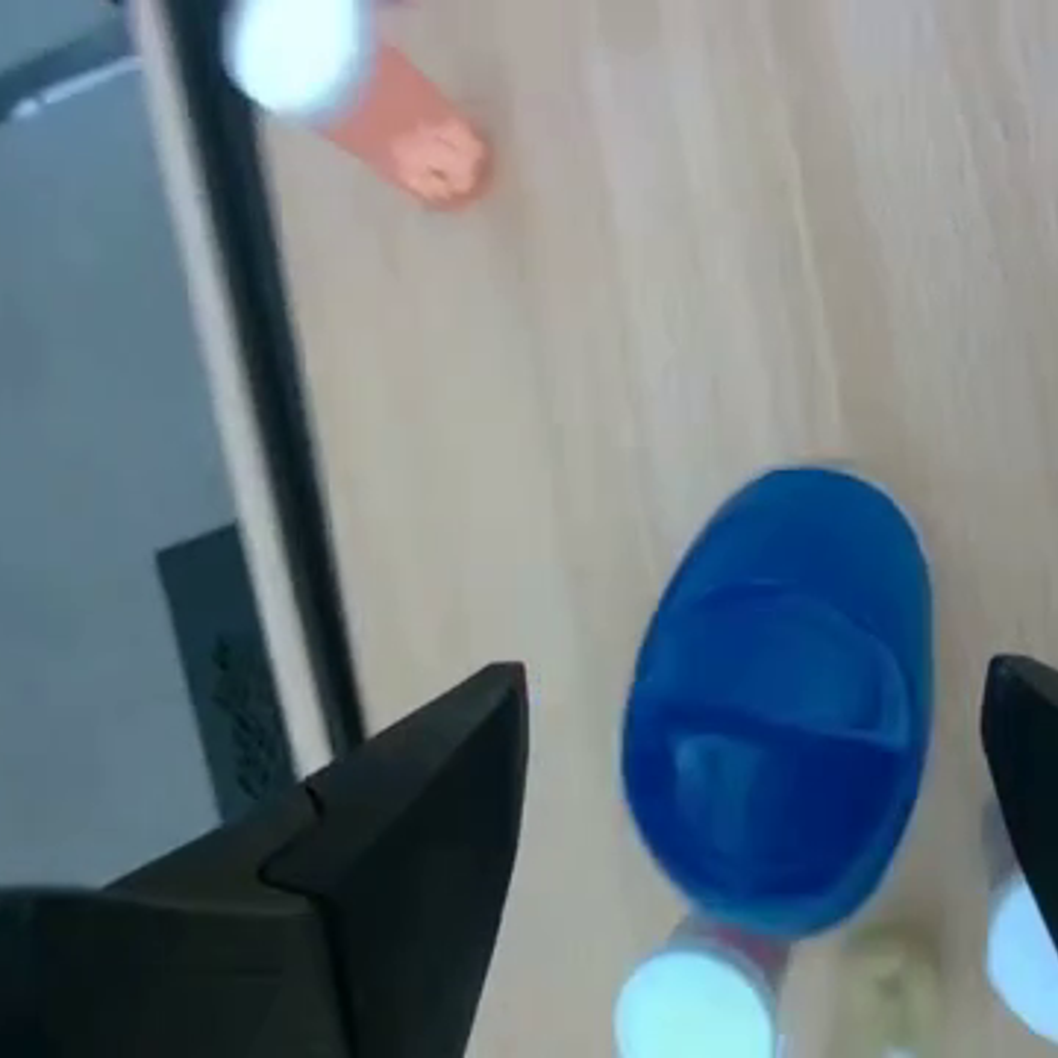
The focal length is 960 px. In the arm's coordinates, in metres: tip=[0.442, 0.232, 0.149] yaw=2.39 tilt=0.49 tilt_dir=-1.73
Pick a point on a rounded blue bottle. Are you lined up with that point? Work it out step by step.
Rounded blue bottle: at (783, 706)
Spot straight below the gripper: (774, 694)
Gap right in the image ≈ 0.001 m
Gap up in the image ≈ -0.001 m
Image right, in the arm's axes = (cos(yaw), sin(yaw)) = (cos(2.39), sin(2.39)) = (-0.731, 0.683)
Image up, in the arm's axes = (-sin(yaw), cos(yaw)) = (-0.683, -0.731)
Move = gap right × image right + gap up × image up = 0.001 × (-0.731, 0.683) + (-0.001) × (-0.683, -0.731) = (0.000, 0.001) m
New position = tip + move = (0.442, 0.232) + (0.000, 0.001) = (0.442, 0.233) m
Distance to move = √(0.000² + 0.001²) = 0.001 m
Lined up (within 0.02 m)? 0.001 < 0.02, so yes
